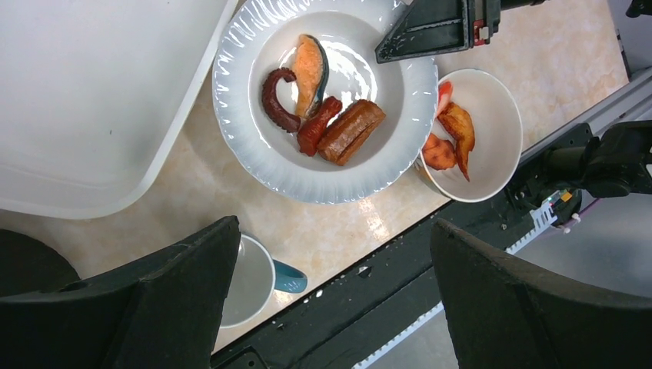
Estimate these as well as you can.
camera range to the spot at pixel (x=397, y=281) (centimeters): 44.4
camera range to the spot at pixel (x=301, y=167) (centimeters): 31.6
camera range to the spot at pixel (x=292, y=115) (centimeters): 31.9
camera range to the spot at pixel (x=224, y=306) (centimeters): 28.5
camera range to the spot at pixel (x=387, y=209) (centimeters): 43.7
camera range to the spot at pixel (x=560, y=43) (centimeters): 52.5
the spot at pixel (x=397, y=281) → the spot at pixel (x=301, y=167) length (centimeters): 22.6
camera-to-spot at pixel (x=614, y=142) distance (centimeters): 40.7
